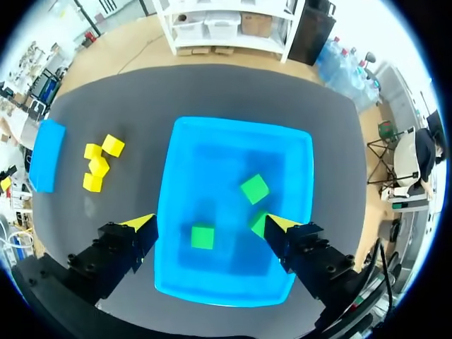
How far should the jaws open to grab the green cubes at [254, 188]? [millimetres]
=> 30 mm
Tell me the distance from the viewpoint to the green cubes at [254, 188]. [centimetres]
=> 18.3 cm
